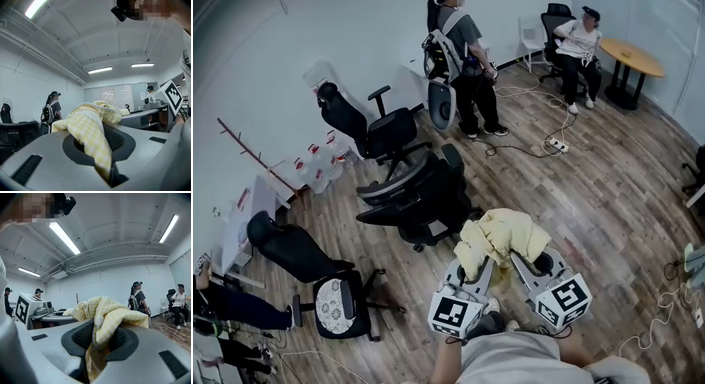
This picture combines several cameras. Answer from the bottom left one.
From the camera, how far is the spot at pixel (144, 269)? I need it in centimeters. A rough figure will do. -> The depth is 193 centimeters.
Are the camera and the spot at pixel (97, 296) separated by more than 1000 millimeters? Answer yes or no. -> yes
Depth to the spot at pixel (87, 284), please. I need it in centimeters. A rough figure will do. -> It's 261 centimeters away.
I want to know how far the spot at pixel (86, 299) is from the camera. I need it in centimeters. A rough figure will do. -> Approximately 249 centimeters.
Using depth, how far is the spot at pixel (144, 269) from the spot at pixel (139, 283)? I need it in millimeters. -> It comes to 1492 millimeters.
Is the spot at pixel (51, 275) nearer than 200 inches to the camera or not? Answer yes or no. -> yes
